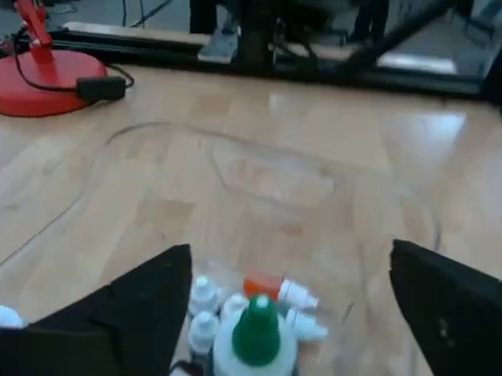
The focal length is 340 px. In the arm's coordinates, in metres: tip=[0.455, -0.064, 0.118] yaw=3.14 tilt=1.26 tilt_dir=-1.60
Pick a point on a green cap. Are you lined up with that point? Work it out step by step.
Green cap: pixel (257, 326)
Where the gripper would land, going straight down: (266, 356)
Offset right in the image ~ -0.005 m
Offset up in the image ~ 0.007 m
Image right, in the arm's axes = (cos(yaw), sin(yaw)) = (cos(3.14), sin(3.14)) = (-1.000, 0.002)
Image up, in the arm's axes = (-sin(yaw), cos(yaw)) = (-0.002, -1.000)
Move = offset right * image right + offset up * image up = -0.005 * (-1.000, 0.002) + 0.007 * (-0.002, -1.000) = (0.005, -0.007) m
Goal = tip + move = (0.455, -0.064) + (0.005, -0.007) = (0.460, -0.071) m
Distance to move = sqrt(0.005**2 + (-0.007)**2) = 0.009 m
Lined up (within 0.02 m)? 0.009 < 0.02, so yes
